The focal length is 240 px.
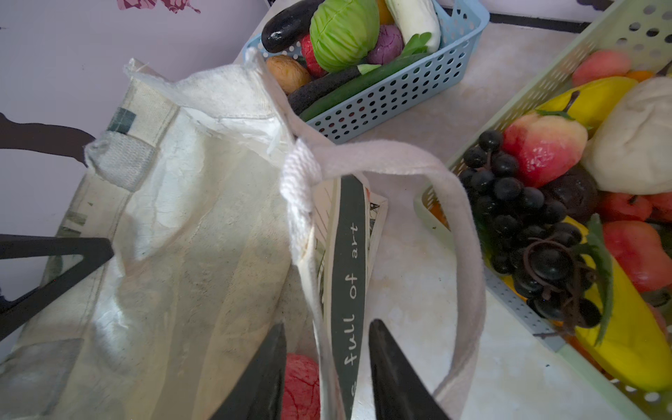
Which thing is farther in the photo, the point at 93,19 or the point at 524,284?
the point at 93,19

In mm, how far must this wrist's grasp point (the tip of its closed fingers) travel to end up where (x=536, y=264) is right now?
152

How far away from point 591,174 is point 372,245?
22.0 cm

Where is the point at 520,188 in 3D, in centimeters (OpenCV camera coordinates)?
(15.5, -0.8, 18.9)

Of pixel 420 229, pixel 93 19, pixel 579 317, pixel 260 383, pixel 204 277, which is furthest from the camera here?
pixel 93 19

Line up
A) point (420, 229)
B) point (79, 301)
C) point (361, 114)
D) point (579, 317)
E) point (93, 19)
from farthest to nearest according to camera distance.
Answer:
point (93, 19) → point (361, 114) → point (420, 229) → point (79, 301) → point (579, 317)

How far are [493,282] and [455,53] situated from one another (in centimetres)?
24.7

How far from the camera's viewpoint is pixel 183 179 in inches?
8.02

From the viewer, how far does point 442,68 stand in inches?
11.71

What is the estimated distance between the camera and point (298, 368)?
24.6 centimetres

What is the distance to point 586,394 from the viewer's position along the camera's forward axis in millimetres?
210

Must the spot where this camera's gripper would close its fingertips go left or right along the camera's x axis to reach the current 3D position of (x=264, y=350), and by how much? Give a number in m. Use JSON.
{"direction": "left", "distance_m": 0.019}

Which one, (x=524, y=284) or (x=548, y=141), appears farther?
(x=548, y=141)

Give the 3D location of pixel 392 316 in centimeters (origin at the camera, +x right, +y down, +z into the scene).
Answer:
(7.7, 12.9, 27.8)

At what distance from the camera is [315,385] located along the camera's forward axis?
0.240 meters

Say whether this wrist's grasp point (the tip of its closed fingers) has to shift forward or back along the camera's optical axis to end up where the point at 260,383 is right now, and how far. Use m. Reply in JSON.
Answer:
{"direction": "back", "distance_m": 0.029}

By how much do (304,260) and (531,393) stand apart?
0.287 meters

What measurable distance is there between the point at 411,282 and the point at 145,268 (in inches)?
10.66

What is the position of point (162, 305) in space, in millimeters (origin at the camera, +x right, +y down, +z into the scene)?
(-144, 86, 206)

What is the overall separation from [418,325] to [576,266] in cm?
16.4

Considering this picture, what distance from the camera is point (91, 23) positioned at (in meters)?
0.389

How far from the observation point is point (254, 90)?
0.383 ft

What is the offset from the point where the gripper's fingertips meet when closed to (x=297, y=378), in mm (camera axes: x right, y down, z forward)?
(-29, 119, 144)

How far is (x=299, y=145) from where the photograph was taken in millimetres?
82

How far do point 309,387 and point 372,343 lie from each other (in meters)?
0.197

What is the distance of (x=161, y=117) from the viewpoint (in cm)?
18.8

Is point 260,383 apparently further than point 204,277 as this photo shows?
No
